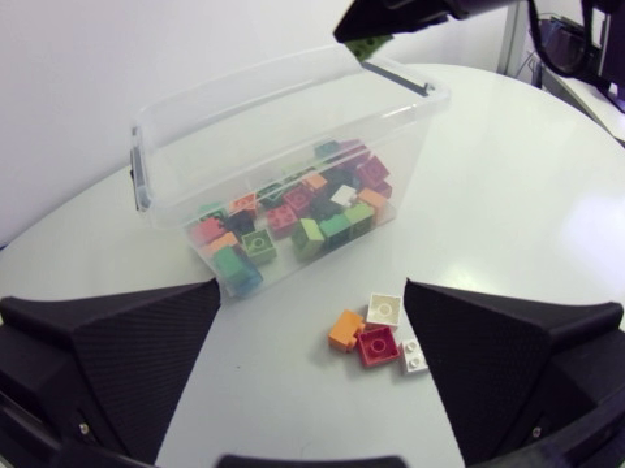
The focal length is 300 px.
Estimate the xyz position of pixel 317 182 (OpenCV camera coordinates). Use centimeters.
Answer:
(0.4, -4.1, 23.2)

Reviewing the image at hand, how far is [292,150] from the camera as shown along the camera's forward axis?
18.3 centimetres

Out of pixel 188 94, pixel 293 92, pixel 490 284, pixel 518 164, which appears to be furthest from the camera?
pixel 518 164

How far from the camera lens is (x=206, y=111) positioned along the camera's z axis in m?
0.295

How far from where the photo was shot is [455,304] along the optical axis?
7.3 centimetres

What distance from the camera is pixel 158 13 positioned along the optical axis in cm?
35.0

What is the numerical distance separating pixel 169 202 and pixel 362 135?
13.9cm

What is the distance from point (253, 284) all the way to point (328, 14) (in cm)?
60.0

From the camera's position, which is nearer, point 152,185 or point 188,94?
point 152,185

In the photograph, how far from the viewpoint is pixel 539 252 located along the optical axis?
31.2 centimetres

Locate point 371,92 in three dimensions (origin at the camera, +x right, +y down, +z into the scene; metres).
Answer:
(0.074, -0.174, 0.331)

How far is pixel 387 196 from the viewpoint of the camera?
1.040 feet

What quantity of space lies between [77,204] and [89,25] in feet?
1.117

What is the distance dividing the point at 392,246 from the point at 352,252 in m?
0.049

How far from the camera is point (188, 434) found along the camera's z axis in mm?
220

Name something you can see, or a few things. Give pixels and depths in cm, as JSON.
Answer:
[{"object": "loose bricks", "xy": [376, 345], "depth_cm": 25.8}]

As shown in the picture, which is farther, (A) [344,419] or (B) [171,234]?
(B) [171,234]

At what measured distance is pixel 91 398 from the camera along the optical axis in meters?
0.039
